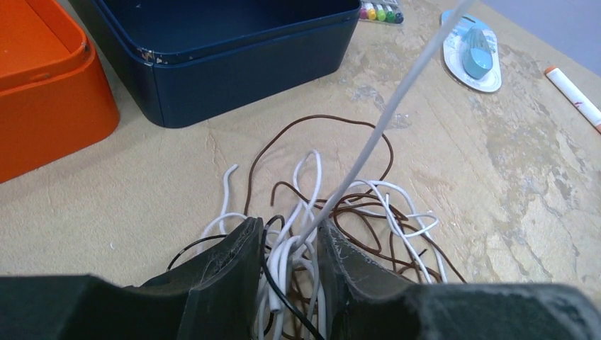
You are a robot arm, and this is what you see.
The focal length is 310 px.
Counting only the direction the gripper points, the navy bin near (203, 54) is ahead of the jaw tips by 86 millimetres.
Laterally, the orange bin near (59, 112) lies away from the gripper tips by 121 millimetres to the left.
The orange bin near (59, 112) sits 158 millimetres from the camera.
